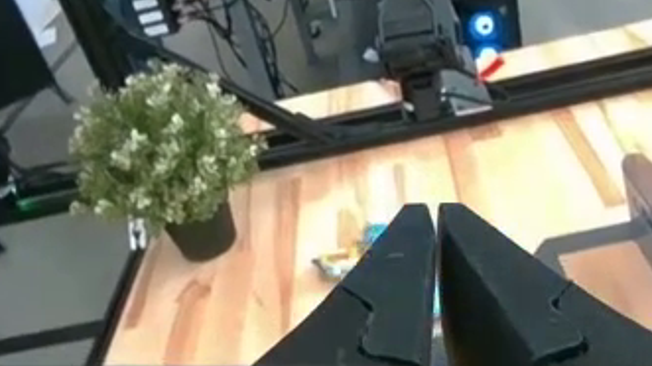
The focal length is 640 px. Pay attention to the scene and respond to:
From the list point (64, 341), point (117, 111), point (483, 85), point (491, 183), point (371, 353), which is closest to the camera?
point (371, 353)

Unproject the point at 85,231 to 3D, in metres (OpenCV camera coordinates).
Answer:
(-0.843, 0.164, 2.382)

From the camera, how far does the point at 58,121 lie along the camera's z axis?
3.249m

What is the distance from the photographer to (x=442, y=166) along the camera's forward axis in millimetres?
763

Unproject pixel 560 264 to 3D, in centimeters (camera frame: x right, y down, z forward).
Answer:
(22.1, 7.6, 59.3)

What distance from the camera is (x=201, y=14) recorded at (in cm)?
186.9

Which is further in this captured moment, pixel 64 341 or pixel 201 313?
pixel 64 341

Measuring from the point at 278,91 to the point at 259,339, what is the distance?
147.8cm

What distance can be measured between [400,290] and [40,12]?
3720mm

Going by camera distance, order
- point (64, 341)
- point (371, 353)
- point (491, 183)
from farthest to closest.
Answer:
1. point (64, 341)
2. point (491, 183)
3. point (371, 353)

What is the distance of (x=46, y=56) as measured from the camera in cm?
351.3

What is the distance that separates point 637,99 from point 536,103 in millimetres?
124

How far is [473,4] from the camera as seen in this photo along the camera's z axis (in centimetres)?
208.3

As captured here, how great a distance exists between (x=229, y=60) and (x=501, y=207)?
1508mm

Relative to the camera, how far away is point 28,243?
7.954 feet

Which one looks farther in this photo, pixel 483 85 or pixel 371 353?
pixel 483 85

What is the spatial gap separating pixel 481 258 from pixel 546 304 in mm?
14

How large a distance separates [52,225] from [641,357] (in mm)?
2633

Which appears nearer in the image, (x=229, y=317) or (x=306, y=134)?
(x=229, y=317)

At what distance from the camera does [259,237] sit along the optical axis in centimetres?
75.0

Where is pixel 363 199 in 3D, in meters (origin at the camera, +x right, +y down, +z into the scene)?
(0.046, 0.018, 0.751)

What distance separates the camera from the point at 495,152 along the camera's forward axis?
29.81 inches

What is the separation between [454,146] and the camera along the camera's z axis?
787 mm
